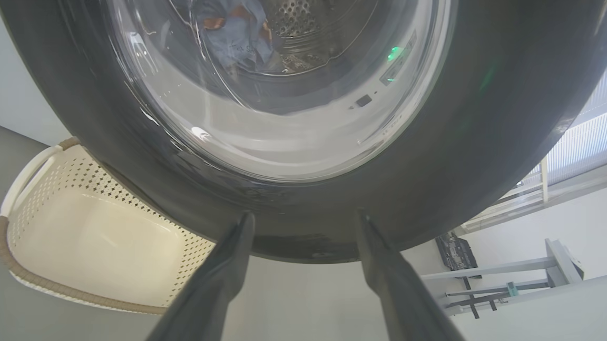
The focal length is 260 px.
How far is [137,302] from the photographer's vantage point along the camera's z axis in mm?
433

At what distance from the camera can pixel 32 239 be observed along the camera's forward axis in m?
0.367

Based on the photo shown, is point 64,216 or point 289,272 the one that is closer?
point 64,216

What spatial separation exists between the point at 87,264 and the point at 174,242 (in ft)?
0.465

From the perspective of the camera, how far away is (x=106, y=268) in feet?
1.418

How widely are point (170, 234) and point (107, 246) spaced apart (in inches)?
4.17

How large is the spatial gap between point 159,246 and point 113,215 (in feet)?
0.330

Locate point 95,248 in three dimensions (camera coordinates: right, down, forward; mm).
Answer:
(-355, 134, 434)

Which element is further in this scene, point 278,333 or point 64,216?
point 278,333

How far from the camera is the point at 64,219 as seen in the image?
414 millimetres

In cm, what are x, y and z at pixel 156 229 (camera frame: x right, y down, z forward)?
(-29.1, 11.8, 51.0)

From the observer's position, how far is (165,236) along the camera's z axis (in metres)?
0.518

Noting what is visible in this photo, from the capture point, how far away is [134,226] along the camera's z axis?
1.604 feet

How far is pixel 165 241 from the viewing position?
1.695 ft

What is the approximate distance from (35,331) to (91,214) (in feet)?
0.600

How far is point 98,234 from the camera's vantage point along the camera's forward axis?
44.7cm

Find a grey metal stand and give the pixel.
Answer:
(514,266)
